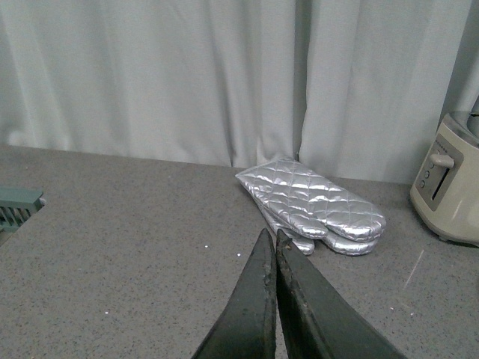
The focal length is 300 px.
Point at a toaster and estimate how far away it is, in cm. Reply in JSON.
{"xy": [444, 191], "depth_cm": 48.2}
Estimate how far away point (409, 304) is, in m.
0.41
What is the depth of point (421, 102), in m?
0.55
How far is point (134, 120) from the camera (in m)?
0.67
